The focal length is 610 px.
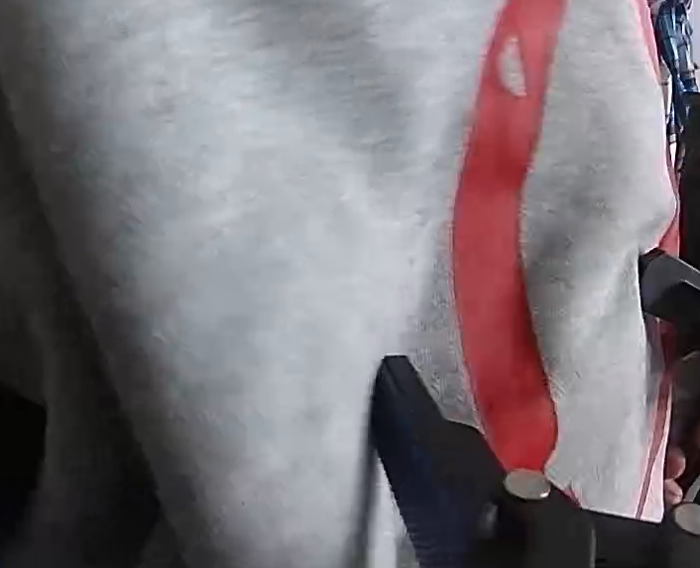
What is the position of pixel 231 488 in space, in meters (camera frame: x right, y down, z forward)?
(-0.016, 0.029, 0.083)

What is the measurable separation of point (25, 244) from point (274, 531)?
56 mm

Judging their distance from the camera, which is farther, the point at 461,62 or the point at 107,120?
the point at 461,62

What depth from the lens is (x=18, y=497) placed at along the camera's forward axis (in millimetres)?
81

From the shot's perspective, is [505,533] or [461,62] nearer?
[505,533]

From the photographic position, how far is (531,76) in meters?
0.14

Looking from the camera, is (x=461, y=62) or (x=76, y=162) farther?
(x=461, y=62)

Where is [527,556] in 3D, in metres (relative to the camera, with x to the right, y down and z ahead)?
(0.024, 0.034, 0.070)

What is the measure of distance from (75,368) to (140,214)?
26mm

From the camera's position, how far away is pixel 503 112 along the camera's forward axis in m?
0.14

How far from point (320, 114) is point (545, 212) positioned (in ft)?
0.26

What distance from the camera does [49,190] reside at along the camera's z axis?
0.234 feet

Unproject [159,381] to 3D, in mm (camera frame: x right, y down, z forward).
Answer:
(-25, 13, 77)

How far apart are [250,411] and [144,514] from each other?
0.089ft

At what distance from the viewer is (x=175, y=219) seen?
7.5 cm

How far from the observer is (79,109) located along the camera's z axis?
67mm

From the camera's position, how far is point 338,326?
97mm

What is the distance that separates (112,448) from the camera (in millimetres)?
84

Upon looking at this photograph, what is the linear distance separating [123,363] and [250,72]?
4.6 centimetres

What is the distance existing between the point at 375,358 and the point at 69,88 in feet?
0.22

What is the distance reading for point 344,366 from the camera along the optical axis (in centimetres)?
9.8
